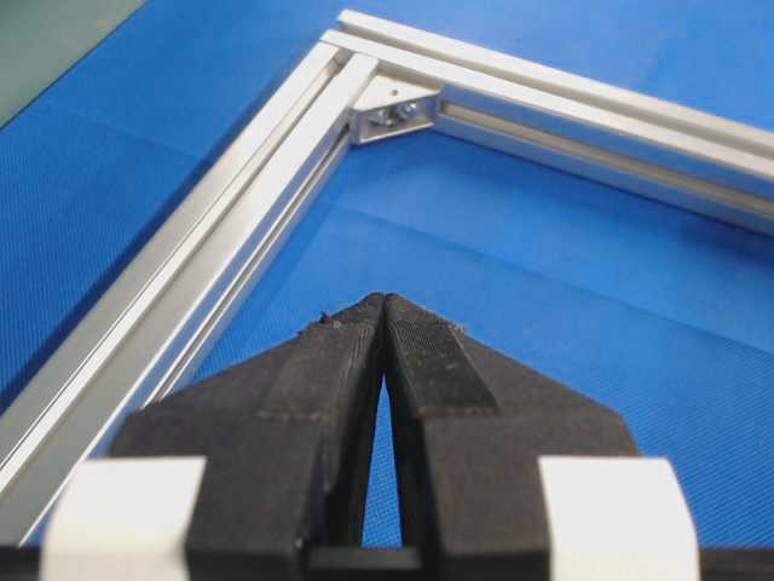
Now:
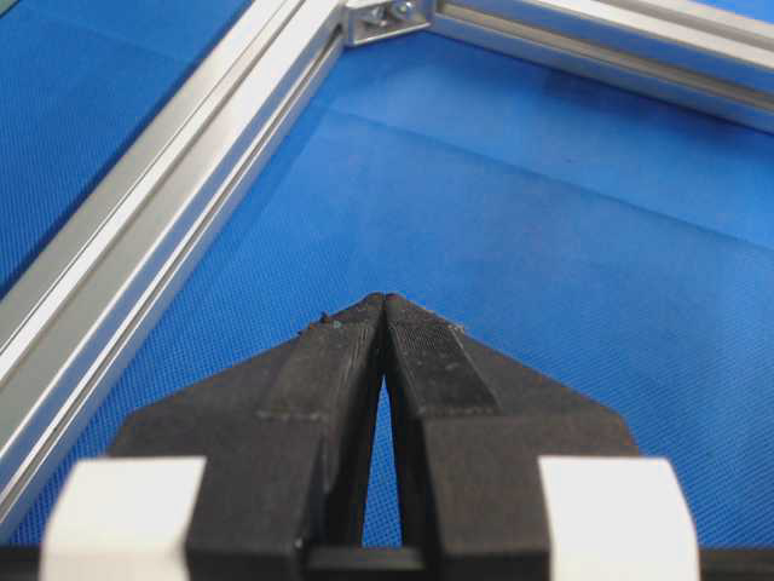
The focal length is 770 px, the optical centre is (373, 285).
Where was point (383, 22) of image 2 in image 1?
[389, 121]
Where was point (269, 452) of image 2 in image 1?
on the gripper
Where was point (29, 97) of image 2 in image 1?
[45, 189]
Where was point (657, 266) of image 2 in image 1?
[656, 370]
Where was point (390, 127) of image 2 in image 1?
[393, 225]
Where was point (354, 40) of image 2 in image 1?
[361, 139]
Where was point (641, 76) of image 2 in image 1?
[641, 179]
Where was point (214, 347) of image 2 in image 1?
hidden
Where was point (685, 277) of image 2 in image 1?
[684, 382]
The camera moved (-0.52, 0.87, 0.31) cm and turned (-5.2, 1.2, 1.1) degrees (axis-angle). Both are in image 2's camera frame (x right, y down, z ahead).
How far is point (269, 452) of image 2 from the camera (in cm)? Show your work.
Same point in image 1: it moves with the camera, so can't triangulate
Depth ≈ 7.0 cm
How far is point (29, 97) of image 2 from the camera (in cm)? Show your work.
Same point in image 1: (45, 189)
Lens distortion: small
Without the rotation = (45, 189) rotated by (5.2, -1.2, -1.1) degrees = (18, 122)
Shift in y = 122 − 97 = 25 px
Pixels from centre = 122 − 285 = -163 px
Depth = (focal length × move down − pixels from centre × move ahead) / shift = (770 × 0.87 − (-163) × 0.31) / 25 = (669.9 − (-50.53)) / 25 = 720.43 / 25 = 28.8 cm
